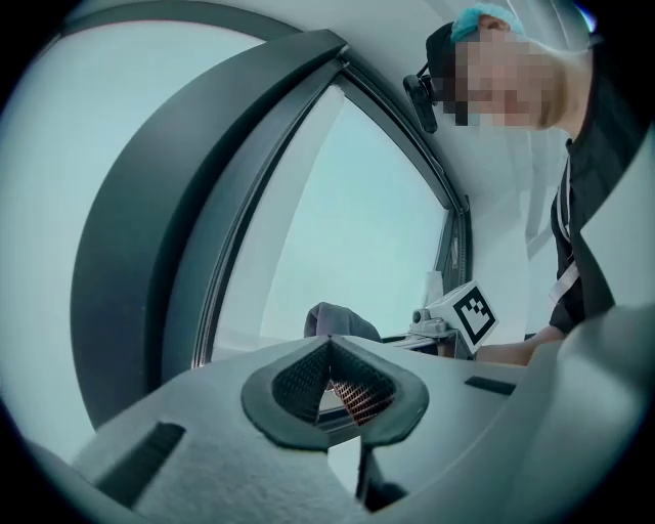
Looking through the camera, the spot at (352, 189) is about 38 cm away.
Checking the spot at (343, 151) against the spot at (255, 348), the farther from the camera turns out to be the spot at (343, 151).
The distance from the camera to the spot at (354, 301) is 43 cm.
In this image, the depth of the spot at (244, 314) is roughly 28 cm.
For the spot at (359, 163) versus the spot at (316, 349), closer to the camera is the spot at (316, 349).
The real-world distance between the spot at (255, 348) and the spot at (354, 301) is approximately 28 cm.
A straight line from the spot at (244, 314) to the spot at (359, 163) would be 47 cm long.
